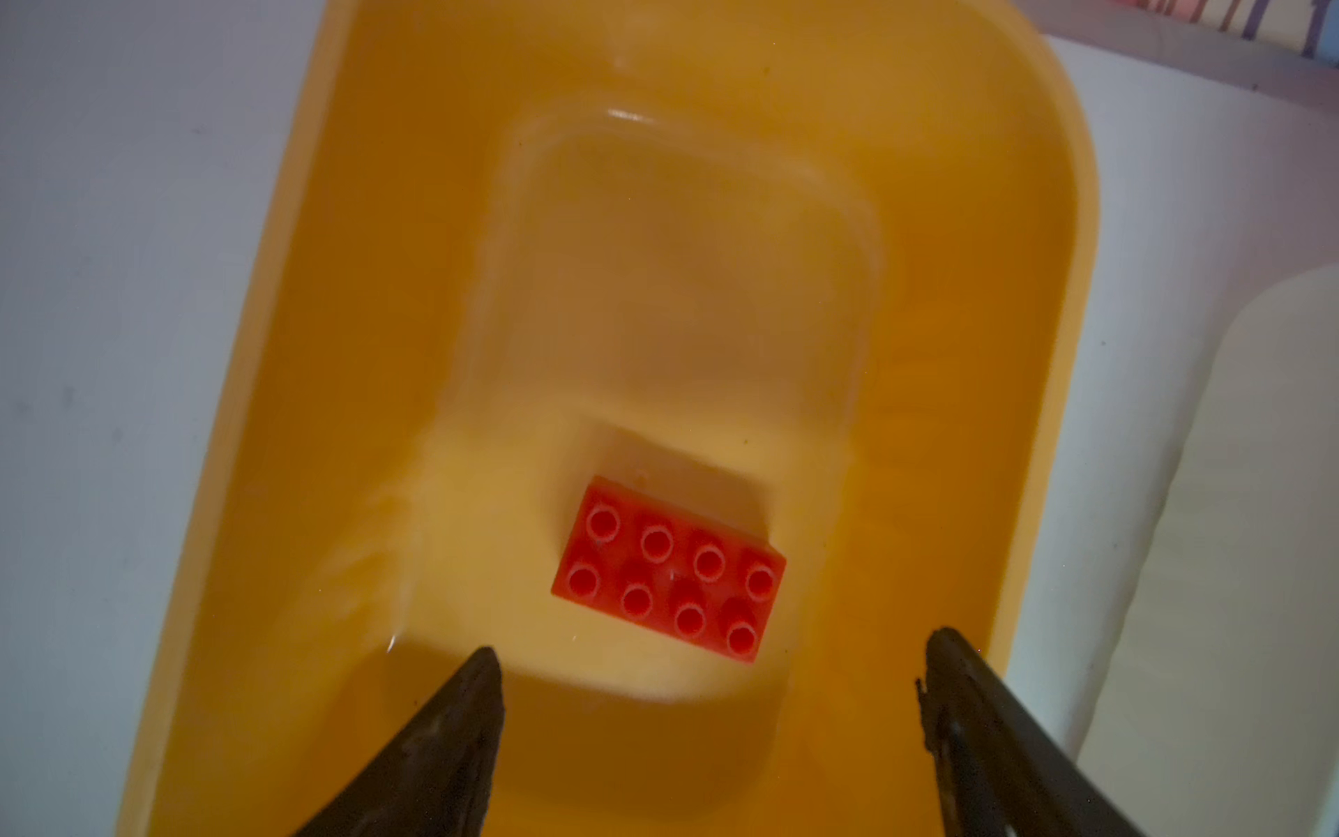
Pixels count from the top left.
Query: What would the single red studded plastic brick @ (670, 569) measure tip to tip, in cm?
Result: 6.4 cm or so.
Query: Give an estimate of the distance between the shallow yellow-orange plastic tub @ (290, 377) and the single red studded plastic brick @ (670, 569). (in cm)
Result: Just about 10.2 cm.
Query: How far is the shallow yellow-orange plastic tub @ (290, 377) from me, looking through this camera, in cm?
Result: Estimated at 9.5 cm.
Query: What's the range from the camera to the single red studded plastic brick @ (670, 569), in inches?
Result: Somewhere near 5.5 in.
